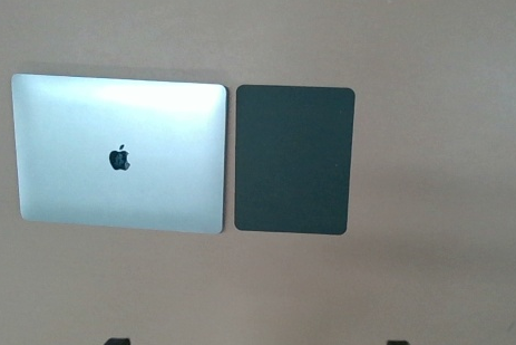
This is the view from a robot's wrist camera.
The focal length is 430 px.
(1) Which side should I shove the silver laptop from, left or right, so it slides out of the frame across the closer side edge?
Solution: Right.
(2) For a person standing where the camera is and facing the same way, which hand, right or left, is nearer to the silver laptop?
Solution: Left.
